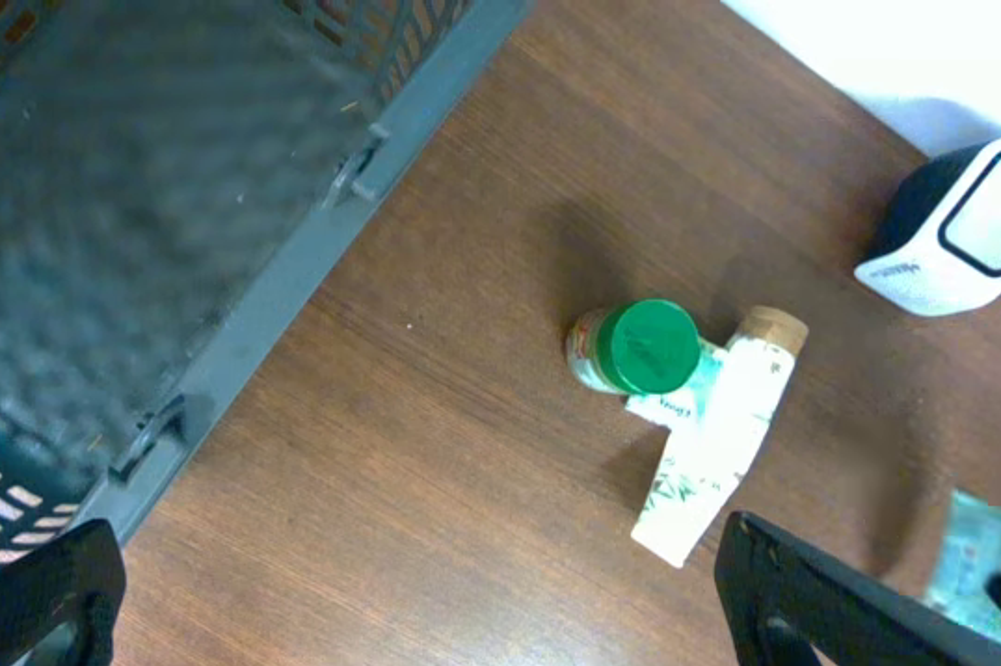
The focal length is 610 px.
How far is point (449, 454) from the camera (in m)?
0.467
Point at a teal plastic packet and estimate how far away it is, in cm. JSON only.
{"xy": [977, 555], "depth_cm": 53.6}
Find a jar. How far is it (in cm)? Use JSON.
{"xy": [631, 343], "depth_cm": 40.6}
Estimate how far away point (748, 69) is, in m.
0.527
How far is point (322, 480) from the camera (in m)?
0.451
